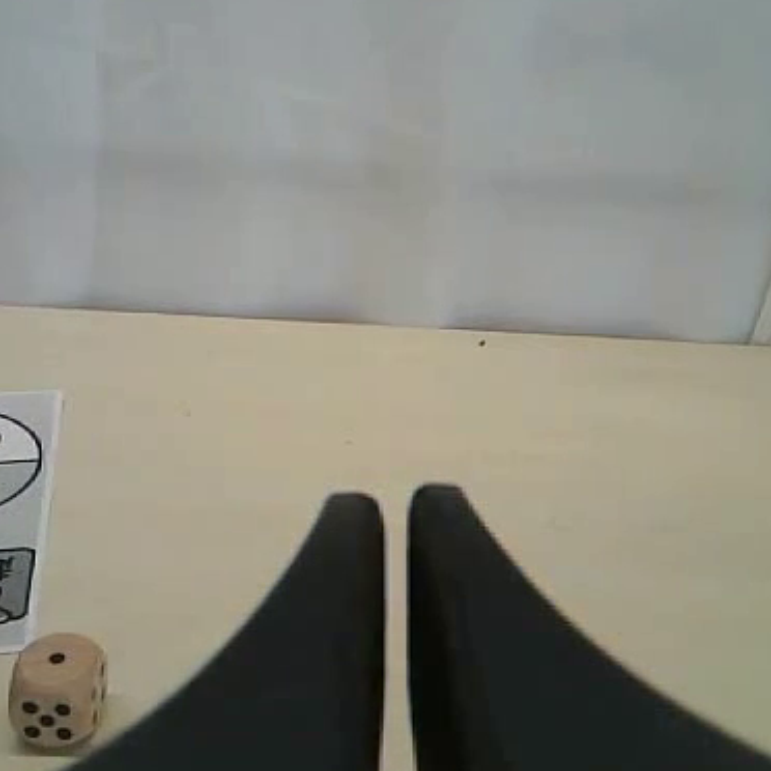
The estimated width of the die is 0.033m.
